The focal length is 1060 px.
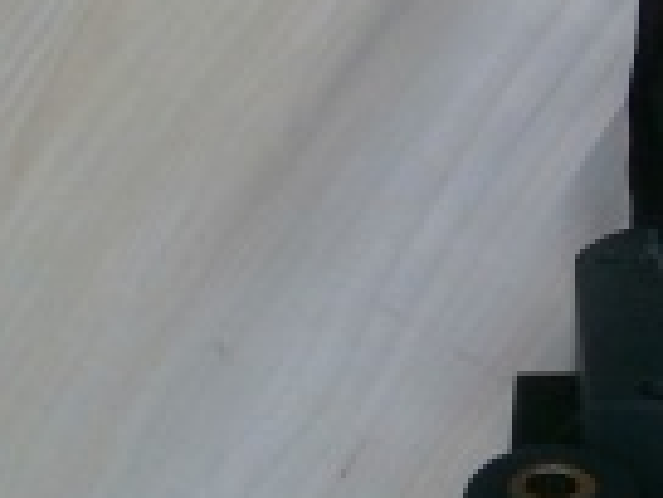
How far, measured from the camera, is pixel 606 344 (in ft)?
0.29

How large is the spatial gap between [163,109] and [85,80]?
0.03 m

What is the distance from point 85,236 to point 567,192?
149 mm

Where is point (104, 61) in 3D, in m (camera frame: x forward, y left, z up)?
(0.362, 0.069, 0.060)

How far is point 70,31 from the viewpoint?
1.207 ft

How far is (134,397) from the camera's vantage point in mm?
335

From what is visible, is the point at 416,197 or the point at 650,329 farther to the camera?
the point at 416,197

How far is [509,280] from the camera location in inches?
12.21

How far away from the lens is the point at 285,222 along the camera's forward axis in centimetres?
33.4

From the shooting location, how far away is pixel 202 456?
326 mm

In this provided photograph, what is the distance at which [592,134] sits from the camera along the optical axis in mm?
312

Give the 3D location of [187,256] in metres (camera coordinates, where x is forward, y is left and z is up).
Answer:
(0.340, 0.041, -0.002)

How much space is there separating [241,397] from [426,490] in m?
0.06

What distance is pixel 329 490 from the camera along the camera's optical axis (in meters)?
0.31

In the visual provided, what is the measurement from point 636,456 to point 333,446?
0.789 ft

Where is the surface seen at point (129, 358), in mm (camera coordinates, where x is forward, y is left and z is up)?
(338, 58, -33)

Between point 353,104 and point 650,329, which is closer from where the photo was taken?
point 650,329

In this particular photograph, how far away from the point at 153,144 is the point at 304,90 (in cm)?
5.0

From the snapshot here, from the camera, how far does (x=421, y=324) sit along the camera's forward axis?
315mm

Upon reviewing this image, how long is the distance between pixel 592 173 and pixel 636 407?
240 millimetres
